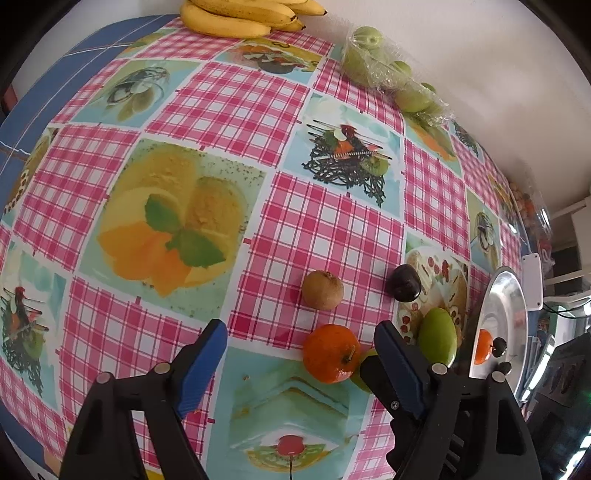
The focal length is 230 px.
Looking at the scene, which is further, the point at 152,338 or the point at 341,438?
the point at 341,438

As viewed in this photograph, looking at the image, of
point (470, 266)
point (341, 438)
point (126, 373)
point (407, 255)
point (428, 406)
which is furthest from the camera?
point (470, 266)

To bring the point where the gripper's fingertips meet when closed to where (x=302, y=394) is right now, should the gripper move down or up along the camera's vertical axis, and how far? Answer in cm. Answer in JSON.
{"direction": "down", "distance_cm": 5.8}

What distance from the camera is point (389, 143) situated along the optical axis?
0.707 feet

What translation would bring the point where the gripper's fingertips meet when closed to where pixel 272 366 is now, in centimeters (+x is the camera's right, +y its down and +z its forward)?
(-1.8, 3.4, 0.5)

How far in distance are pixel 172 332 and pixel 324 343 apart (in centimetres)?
9.4

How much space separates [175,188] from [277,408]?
0.168 m

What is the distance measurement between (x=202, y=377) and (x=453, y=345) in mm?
184

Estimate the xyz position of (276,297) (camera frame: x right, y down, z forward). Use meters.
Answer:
(-0.015, 0.024, 0.147)

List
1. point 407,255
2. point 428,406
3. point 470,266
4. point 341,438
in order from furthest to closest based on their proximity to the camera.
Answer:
point 470,266
point 407,255
point 341,438
point 428,406

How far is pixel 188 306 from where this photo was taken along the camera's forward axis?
0.128 metres

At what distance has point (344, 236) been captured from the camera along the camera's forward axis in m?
0.172

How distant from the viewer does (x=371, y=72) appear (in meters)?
0.198

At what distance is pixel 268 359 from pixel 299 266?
0.217ft

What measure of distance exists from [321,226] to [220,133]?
0.113m

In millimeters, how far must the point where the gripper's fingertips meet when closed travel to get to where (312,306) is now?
14

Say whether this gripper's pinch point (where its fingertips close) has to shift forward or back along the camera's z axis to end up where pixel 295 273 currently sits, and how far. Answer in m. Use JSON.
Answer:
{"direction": "forward", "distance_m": 0.024}

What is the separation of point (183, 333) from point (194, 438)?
0.076m

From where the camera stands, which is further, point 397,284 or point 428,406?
point 397,284

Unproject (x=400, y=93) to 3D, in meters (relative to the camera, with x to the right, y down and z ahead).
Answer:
(0.135, -0.221, 0.219)

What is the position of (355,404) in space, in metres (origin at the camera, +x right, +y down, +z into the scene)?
(0.043, 0.112, 0.146)

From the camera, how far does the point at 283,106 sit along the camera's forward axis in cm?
18.1

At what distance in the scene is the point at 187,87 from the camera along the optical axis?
0.154m

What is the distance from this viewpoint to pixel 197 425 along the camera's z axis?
10.9 centimetres

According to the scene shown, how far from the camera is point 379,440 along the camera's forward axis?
0.473 feet

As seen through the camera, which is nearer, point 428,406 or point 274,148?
point 428,406

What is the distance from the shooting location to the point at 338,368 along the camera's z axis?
0.121m
